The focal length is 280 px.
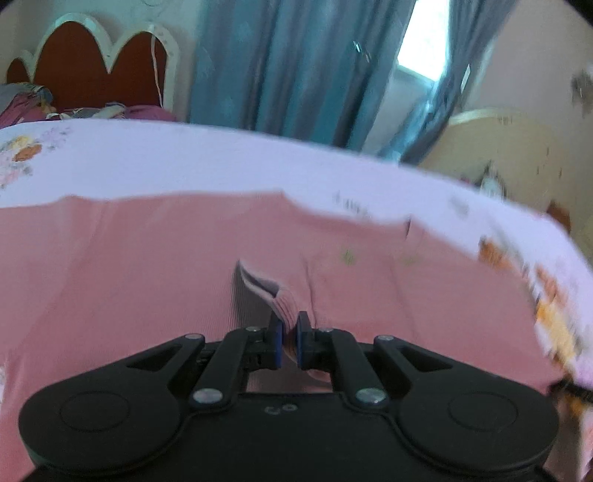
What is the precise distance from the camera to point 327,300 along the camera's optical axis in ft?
0.673

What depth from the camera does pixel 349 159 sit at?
43.7 cm

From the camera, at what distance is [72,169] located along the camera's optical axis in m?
0.257

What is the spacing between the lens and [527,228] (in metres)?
0.471

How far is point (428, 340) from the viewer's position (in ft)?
0.647

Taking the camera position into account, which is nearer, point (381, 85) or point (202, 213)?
point (202, 213)

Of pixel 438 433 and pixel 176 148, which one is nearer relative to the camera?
pixel 438 433

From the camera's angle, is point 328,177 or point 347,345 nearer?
point 347,345

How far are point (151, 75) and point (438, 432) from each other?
1420 mm

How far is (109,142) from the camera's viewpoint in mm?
320

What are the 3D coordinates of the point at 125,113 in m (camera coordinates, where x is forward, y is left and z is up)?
(0.970, 0.749, 0.629)

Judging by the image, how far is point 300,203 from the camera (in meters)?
0.305

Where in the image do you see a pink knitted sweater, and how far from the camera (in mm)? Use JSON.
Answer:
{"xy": [156, 267], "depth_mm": 188}

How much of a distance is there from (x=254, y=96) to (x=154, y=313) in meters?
1.142

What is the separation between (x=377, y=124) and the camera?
1.172 metres

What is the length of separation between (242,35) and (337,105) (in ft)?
1.668

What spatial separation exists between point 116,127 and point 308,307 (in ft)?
1.417

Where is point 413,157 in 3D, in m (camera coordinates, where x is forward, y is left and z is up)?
(1.171, -0.586, 0.452)
